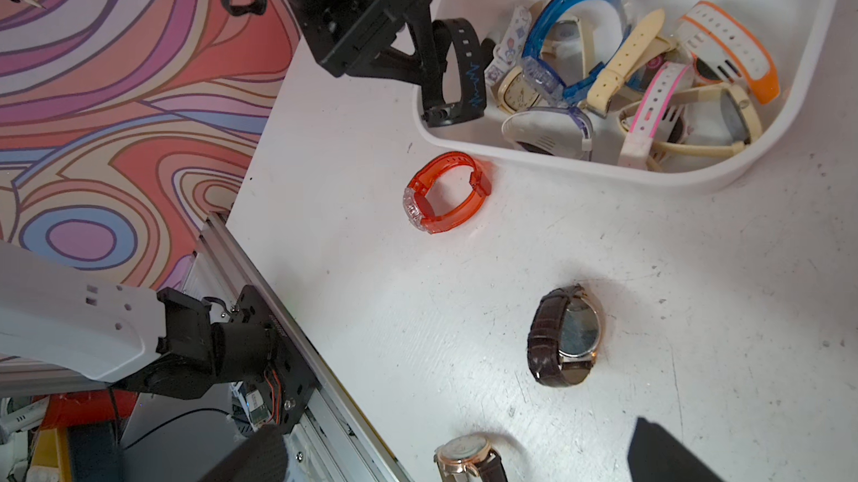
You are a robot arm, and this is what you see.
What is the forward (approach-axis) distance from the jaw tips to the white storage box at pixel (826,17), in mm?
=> That'd be 126 mm.
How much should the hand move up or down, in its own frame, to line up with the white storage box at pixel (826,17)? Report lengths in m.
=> Move the gripper 0.094 m up.
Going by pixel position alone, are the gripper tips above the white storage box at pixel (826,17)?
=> No.
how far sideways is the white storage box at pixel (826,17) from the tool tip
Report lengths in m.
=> It comes to 0.159 m to the right.
